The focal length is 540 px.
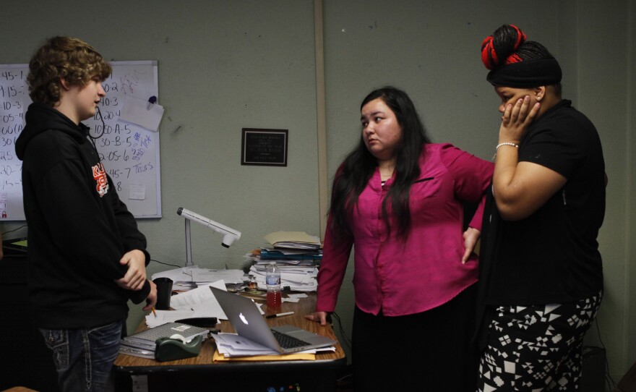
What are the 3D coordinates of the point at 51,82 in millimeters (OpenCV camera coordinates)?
(-745, -319, 1521)

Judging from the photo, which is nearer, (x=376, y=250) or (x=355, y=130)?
(x=376, y=250)

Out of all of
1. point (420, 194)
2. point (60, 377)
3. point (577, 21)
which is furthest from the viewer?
point (577, 21)

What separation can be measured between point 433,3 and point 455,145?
0.79 metres

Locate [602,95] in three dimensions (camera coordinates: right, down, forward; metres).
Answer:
(1.43, -0.50, 2.73)

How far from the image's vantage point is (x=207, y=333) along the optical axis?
5.65 feet

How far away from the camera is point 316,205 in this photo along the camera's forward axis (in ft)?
9.91

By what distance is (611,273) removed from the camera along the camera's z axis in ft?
9.14

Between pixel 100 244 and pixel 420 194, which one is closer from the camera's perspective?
pixel 100 244

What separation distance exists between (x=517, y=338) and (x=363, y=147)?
0.96 metres

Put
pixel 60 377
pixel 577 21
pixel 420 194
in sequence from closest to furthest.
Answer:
pixel 60 377 → pixel 420 194 → pixel 577 21

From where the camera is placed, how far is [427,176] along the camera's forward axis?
1.91 meters

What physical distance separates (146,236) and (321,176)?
1.01 meters

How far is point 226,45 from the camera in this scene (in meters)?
2.96

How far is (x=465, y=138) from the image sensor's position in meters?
3.04

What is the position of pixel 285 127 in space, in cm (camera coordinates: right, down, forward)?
(-18, -38, 299)

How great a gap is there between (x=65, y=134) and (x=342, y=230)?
3.26 feet

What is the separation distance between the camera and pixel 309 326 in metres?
1.89

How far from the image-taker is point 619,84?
272cm

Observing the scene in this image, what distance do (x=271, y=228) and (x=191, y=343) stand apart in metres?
1.47

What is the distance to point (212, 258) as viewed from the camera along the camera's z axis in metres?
3.00

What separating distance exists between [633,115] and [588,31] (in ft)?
1.56
